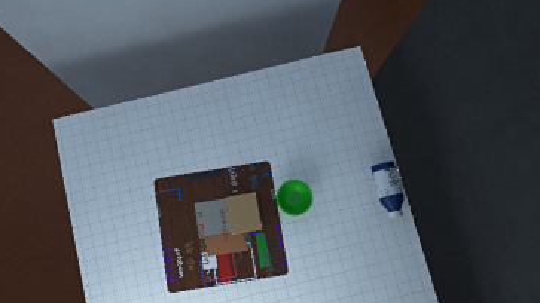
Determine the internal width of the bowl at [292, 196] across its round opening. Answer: 3.0 inches.
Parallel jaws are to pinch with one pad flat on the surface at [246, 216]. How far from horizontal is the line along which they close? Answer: 90 deg.
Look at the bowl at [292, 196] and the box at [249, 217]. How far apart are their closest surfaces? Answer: 1.8 inches.
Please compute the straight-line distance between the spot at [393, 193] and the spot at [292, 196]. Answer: 9.1 inches.
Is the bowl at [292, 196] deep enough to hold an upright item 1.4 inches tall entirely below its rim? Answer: Nope.
